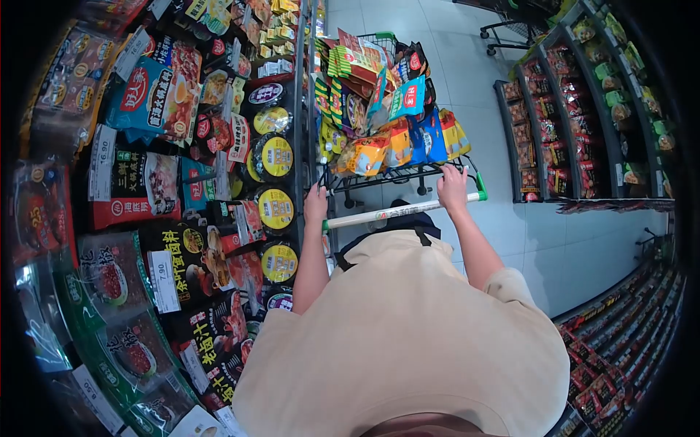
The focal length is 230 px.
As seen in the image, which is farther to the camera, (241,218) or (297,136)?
(297,136)

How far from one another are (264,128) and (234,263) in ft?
1.905

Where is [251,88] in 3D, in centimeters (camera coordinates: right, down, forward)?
(-49.6, -64.6, 89.9)

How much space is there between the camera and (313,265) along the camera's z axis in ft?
1.751

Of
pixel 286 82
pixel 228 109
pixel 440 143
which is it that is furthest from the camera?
pixel 286 82

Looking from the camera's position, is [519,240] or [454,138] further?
[519,240]

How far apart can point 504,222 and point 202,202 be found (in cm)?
193.0

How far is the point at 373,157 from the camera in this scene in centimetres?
66.0

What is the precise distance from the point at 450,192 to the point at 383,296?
0.384 m

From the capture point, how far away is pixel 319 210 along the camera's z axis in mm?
620

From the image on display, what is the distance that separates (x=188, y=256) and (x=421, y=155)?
0.701 meters

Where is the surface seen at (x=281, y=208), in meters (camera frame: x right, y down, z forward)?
(-0.278, -0.037, 0.856)

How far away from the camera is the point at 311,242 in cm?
56.7

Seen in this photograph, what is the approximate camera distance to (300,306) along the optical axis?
0.454 m

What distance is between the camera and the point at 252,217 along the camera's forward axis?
0.706 meters

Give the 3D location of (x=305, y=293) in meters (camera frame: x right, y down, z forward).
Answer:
(-0.106, 0.173, 0.488)

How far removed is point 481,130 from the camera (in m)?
1.500

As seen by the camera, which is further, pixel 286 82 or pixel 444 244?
pixel 286 82

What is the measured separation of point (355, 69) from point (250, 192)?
630 millimetres

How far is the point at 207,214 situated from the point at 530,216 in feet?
6.796

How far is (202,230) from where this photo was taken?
44.4 centimetres

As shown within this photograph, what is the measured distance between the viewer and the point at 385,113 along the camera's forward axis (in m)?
0.713

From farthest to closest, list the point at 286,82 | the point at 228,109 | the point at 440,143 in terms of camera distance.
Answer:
the point at 286,82 > the point at 440,143 > the point at 228,109
